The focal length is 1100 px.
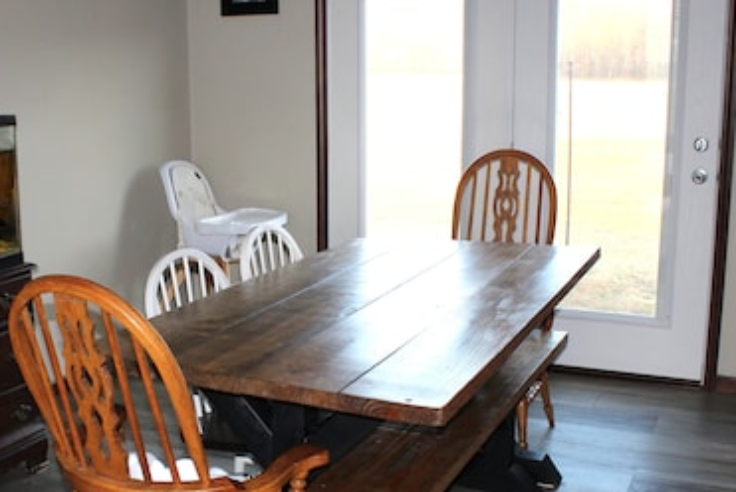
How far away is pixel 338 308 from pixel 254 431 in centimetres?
49

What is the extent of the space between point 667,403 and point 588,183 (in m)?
0.98

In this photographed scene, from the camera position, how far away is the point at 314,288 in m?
3.26

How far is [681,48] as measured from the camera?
4622 mm

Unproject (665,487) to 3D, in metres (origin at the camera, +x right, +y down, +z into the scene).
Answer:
(0.98, 0.80, 3.73)

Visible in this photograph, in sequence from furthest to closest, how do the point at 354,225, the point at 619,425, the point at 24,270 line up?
the point at 354,225
the point at 619,425
the point at 24,270

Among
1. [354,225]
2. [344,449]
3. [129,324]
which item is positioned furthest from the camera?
[354,225]

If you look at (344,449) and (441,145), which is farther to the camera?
(441,145)

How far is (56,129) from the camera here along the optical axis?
4479 mm

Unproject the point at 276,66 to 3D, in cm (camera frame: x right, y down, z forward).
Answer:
(-44, -86, 529)

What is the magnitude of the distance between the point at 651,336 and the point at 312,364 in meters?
2.71

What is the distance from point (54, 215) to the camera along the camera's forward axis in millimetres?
4503

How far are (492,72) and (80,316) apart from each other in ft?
10.4

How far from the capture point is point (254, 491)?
2.11 metres

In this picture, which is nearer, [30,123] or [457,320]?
[457,320]

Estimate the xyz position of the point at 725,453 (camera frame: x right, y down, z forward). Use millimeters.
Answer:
(1266, 740, 4042)

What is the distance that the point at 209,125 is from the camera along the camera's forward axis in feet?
17.9

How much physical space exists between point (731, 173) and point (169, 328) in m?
2.75

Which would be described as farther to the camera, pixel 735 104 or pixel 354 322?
pixel 735 104

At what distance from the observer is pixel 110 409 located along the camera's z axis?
2.11m

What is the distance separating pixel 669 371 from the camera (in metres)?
4.84

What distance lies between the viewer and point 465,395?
2339 mm

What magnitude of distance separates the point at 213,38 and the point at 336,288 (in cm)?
250
